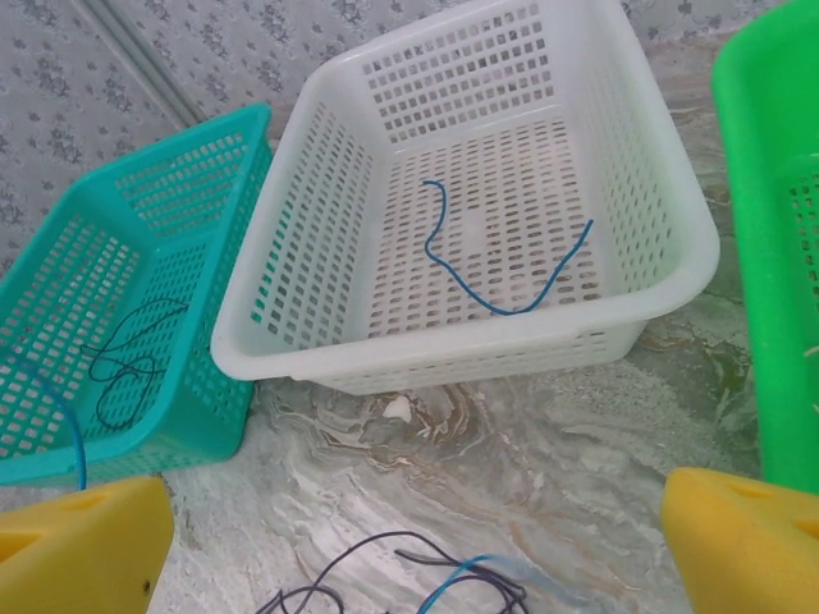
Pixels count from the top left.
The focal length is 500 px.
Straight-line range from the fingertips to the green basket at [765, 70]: 335mm.
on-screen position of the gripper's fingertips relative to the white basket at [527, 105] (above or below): Below.
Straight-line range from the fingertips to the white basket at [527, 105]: 446mm.
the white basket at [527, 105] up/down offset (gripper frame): 45mm up.
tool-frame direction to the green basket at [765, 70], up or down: Up.
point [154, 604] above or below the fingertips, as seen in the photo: Below.
